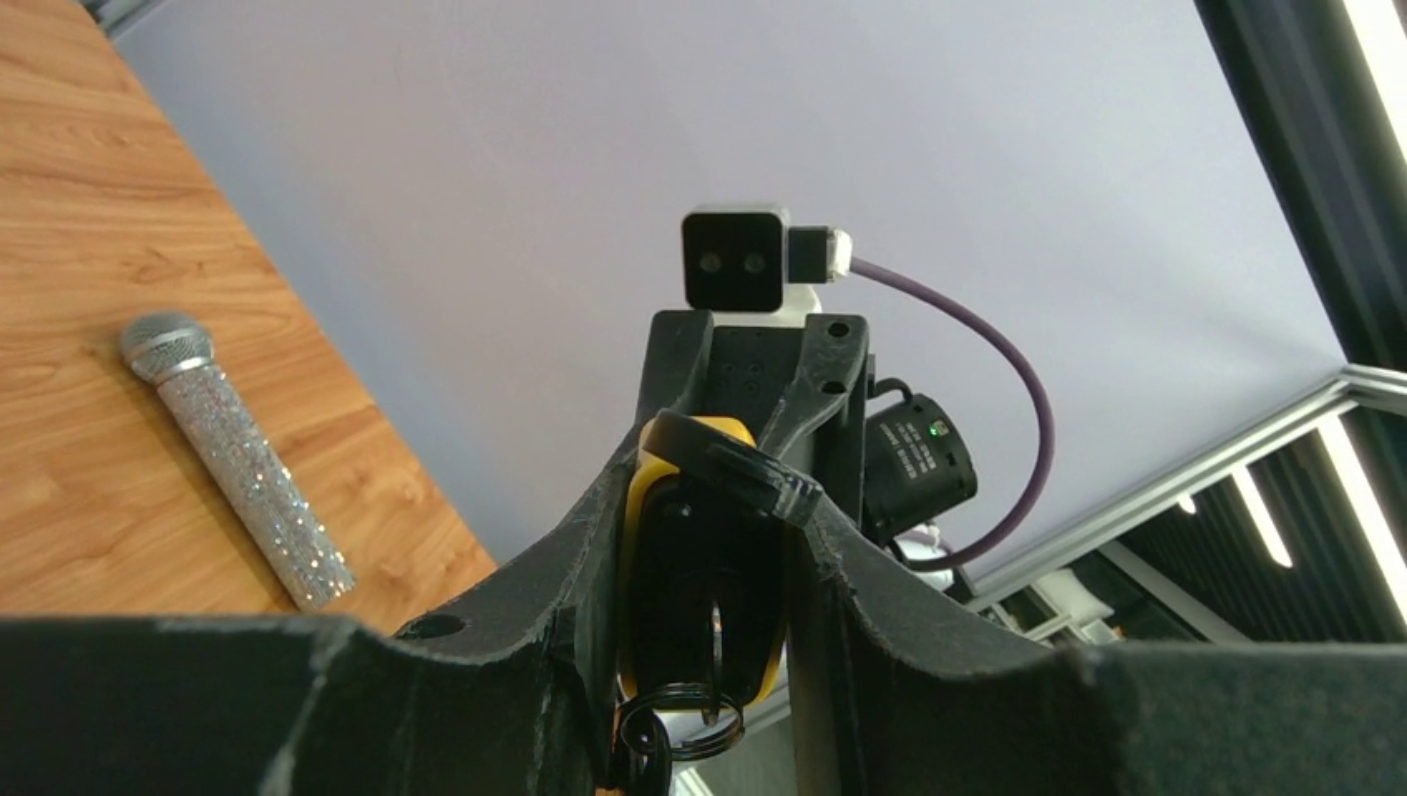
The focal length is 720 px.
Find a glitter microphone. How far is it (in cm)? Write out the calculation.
Position in the image: (168, 349)
Opposite edges: (145, 315), (340, 593)
Span in the image = √((340 - 145)² + (593 - 315)²) = 340 px
True span ≈ 22.9 cm
Distance from the camera = focal length × true span / span in the image = 720 × 22.9 / 340 = 48.5 cm
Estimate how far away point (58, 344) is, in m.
0.448
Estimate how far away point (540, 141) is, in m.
0.750
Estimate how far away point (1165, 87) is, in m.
0.734
